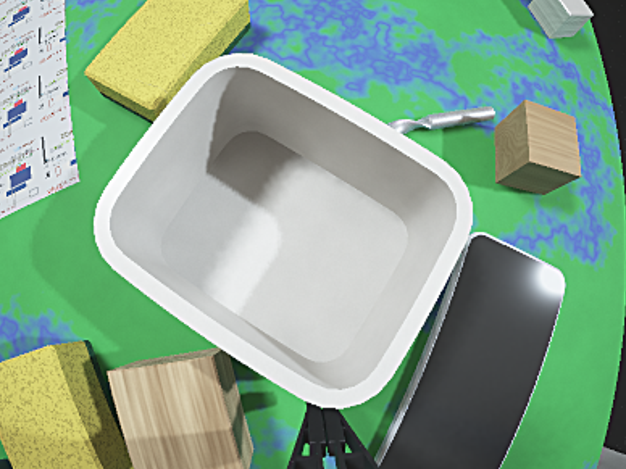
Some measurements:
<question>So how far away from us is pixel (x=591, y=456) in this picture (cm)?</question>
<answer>That's 18.6 centimeters.</answer>
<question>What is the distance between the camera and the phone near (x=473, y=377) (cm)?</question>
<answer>It's 18.4 centimeters away.</answer>
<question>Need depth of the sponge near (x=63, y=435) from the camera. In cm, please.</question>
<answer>The camera is 13.5 centimeters from the sponge near (x=63, y=435).</answer>
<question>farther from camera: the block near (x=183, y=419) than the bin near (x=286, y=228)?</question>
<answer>no</answer>
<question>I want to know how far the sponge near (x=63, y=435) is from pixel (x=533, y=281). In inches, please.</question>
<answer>Estimated: 10.2 inches.</answer>
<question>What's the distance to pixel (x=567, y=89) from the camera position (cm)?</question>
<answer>Its depth is about 23.4 centimeters.</answer>
